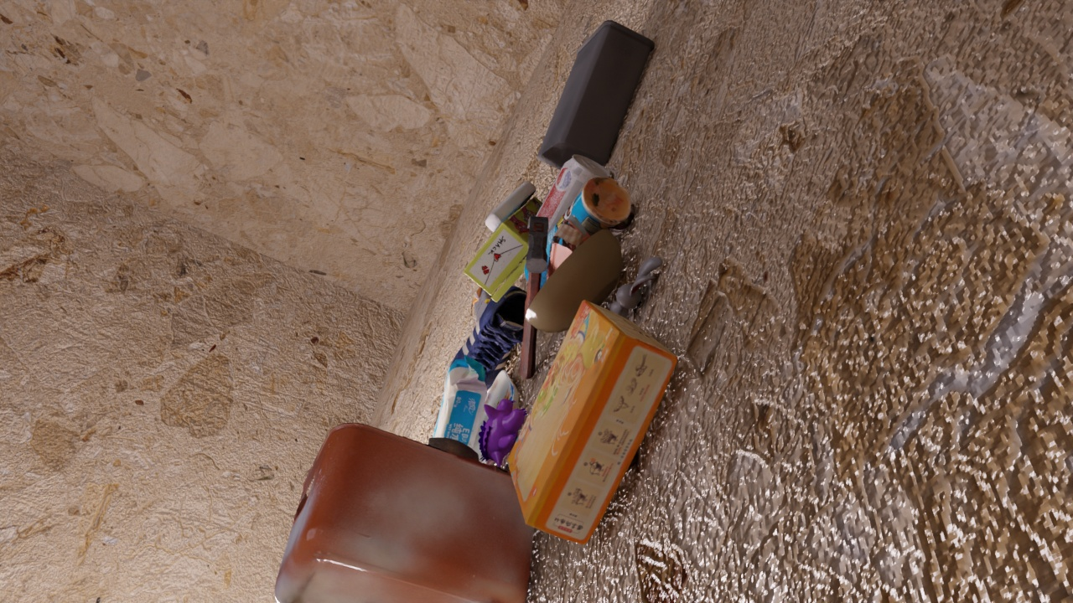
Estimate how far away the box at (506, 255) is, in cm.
132.1
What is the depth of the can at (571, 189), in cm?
122.2
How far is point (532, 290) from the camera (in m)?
1.04
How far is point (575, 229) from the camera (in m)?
1.05
